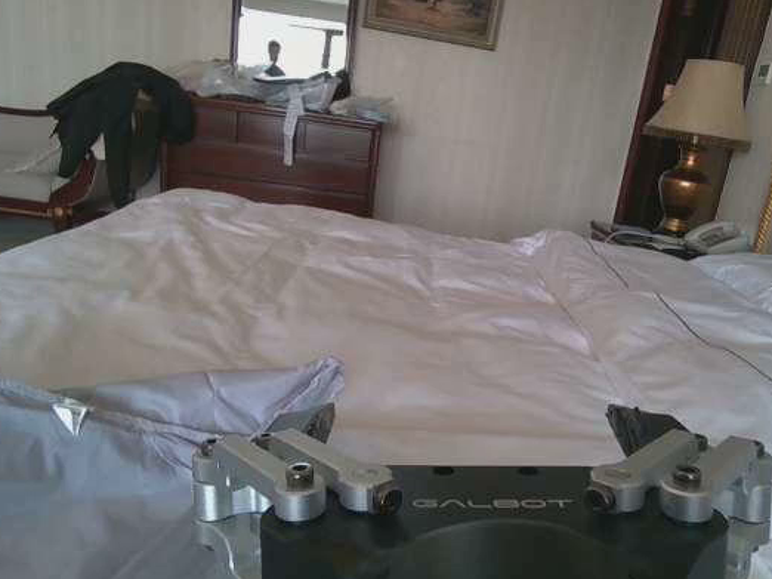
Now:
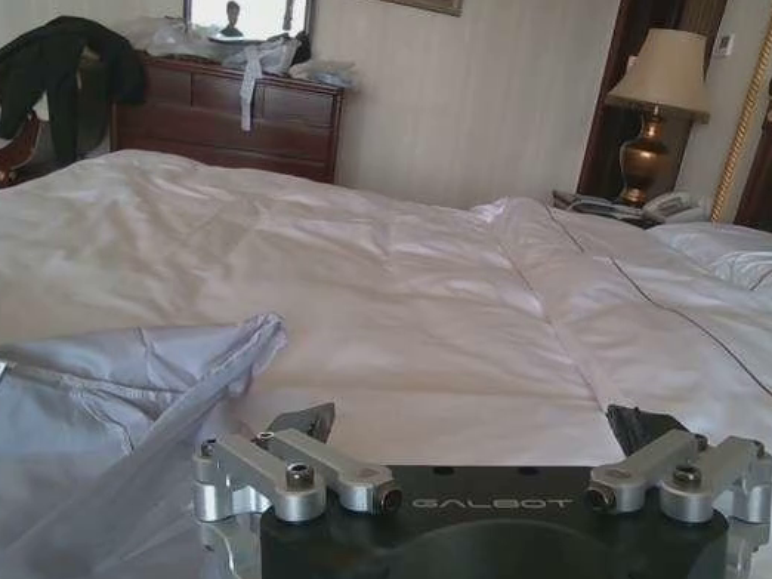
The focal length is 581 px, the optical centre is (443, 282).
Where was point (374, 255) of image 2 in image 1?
[419, 291]
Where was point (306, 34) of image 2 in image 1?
[346, 72]
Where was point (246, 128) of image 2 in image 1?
[288, 162]
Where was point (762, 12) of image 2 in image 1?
out of view
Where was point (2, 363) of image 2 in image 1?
[83, 408]
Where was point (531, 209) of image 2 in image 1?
[571, 242]
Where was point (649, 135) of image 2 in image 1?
[689, 164]
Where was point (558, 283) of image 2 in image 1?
[604, 320]
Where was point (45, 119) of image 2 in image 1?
[101, 158]
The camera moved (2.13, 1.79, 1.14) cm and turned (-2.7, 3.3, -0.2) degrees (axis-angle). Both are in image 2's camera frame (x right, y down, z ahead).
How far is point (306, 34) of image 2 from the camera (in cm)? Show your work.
Match in image 1: (346, 72)
Lens distortion: small
Corrected for the turn = (346, 72) rotated by (2.7, -3.3, 0.2) degrees = (310, 37)
Parallax in x = 310 - 306 = 4 px, too small to triangulate
Estimated depth ≈ 333.5 cm
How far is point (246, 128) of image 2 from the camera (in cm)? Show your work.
Match in image 1: (288, 162)
Lens distortion: small
Corrected for the turn = (288, 162) rotated by (2.7, -3.3, 0.2) degrees = (250, 130)
Parallax in x = 250 - 246 = 4 px, too small to triangulate
Estimated depth ≈ 305.2 cm
